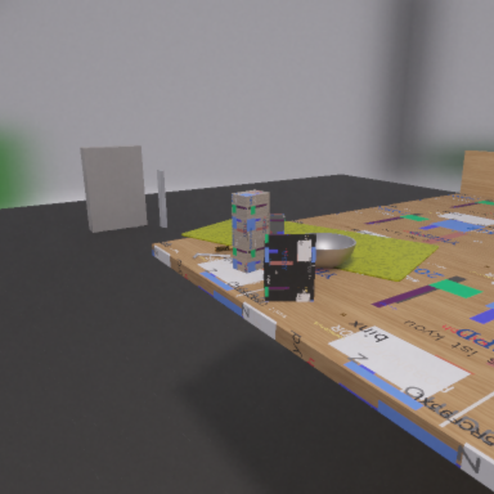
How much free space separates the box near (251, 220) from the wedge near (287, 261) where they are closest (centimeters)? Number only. 2.9
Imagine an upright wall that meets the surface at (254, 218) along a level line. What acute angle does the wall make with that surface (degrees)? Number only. 0
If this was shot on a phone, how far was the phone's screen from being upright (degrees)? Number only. 17
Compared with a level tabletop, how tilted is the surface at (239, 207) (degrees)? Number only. 90
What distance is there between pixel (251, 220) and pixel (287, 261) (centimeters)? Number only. 13.6
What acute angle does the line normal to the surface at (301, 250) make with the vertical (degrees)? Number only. 90
